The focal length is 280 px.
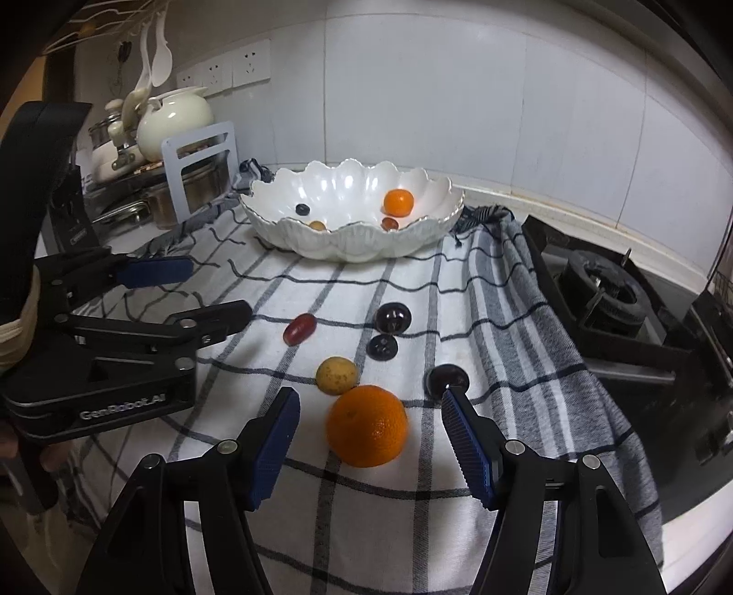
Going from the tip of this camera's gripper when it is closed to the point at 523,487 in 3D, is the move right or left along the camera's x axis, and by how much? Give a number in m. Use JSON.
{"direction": "right", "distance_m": 0.039}

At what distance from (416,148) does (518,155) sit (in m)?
0.18

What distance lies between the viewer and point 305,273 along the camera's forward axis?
0.956ft

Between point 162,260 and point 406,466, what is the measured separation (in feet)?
0.65

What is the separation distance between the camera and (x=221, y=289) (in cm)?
26.8

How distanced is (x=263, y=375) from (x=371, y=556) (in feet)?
0.47

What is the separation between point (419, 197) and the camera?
1.306 ft

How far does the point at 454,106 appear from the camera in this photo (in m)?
0.35

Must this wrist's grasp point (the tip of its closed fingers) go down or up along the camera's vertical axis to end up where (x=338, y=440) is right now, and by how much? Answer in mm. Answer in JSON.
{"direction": "down", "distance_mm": 27}

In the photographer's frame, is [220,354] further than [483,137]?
No

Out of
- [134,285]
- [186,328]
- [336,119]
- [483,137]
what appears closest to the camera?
[186,328]

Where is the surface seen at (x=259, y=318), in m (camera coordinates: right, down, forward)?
(-0.099, 0.004, 0.237)

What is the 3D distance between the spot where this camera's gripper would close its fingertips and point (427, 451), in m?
0.06

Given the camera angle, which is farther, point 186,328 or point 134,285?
point 134,285

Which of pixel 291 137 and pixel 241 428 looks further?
pixel 291 137

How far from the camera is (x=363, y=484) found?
0.459 feet

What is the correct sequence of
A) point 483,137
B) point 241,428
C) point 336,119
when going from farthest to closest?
point 336,119 > point 483,137 > point 241,428

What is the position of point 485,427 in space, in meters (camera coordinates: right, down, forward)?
(0.039, 0.039, 0.086)

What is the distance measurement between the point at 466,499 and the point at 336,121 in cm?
53.3

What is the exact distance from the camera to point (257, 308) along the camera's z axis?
246 mm

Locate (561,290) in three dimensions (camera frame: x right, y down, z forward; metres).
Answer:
(0.210, -0.027, 0.259)

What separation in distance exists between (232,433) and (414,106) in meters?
0.49

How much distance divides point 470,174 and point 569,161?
19.1 centimetres

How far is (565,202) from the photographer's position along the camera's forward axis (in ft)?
1.31

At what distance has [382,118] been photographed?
390mm

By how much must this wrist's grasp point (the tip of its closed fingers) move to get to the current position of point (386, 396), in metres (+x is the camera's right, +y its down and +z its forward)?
(0.007, 0.007, 0.016)

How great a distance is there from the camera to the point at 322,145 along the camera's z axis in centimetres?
44.1
